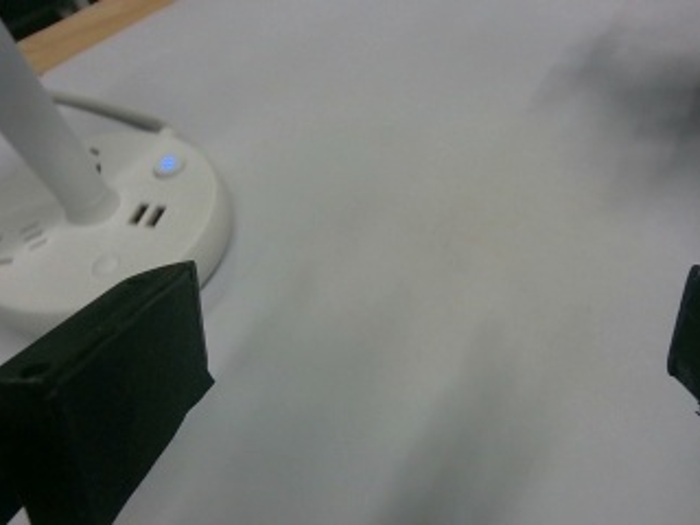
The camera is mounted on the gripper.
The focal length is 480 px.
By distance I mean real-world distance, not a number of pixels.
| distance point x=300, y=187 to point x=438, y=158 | 85 mm |
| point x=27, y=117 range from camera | 186 mm |
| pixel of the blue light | x=167, y=165 |
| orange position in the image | Can't see any orange |
